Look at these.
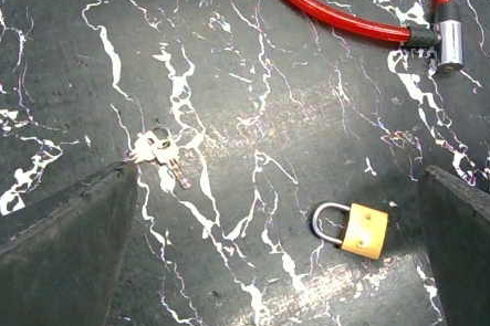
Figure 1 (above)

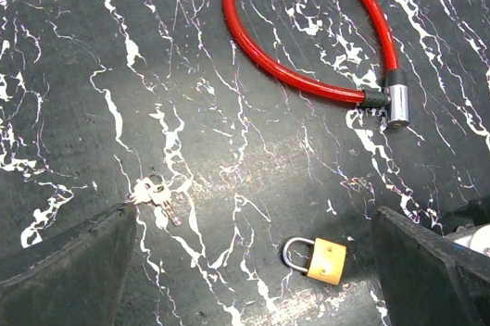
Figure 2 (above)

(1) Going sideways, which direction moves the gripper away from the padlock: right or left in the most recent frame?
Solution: left
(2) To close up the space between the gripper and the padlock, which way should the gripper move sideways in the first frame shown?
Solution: right
